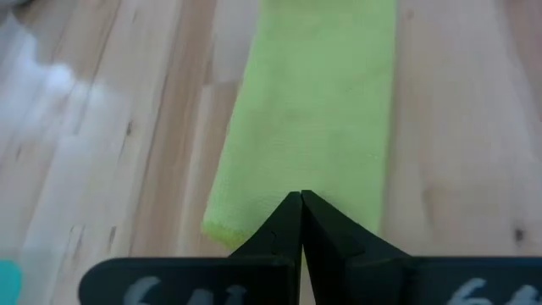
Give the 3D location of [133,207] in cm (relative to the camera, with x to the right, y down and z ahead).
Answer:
(-9.0, 3.3, 17.6)

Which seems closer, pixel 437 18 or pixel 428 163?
pixel 428 163

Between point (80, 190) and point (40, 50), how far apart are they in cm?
19.1

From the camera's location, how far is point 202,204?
16.1 centimetres

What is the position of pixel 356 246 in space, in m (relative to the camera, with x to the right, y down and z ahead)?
(0.019, 0.021, 0.062)

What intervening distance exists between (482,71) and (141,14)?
26.6cm

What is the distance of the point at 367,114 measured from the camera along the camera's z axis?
0.13 meters

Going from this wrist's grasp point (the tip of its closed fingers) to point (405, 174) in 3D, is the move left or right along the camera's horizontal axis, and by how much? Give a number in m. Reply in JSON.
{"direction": "right", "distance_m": 0.054}

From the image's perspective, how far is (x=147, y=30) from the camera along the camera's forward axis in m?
0.24

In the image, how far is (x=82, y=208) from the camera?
7.44 inches

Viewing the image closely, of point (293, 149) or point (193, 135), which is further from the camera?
point (193, 135)

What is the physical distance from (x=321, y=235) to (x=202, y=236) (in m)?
0.10

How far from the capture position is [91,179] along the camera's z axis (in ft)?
0.64

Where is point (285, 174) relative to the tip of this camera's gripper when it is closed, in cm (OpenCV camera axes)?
(-0.4, -1.0, 1.6)

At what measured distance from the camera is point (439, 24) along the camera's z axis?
0.506 feet

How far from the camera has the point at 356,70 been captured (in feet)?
0.46

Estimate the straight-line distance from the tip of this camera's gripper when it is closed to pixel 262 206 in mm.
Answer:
20

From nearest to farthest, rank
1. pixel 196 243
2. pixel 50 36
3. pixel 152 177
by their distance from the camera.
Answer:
pixel 196 243, pixel 152 177, pixel 50 36

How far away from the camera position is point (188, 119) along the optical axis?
0.19 meters

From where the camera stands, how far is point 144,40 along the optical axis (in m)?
0.23

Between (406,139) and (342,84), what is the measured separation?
43 mm

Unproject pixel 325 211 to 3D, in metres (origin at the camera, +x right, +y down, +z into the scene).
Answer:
(0.016, 0.017, 0.084)

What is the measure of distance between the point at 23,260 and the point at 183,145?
140 millimetres

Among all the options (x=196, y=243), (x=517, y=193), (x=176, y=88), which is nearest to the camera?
(x=517, y=193)

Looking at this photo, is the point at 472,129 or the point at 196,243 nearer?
the point at 472,129

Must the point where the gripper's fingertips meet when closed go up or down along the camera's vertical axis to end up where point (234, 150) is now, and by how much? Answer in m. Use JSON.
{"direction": "up", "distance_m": 0.021}

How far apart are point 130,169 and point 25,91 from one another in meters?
0.18
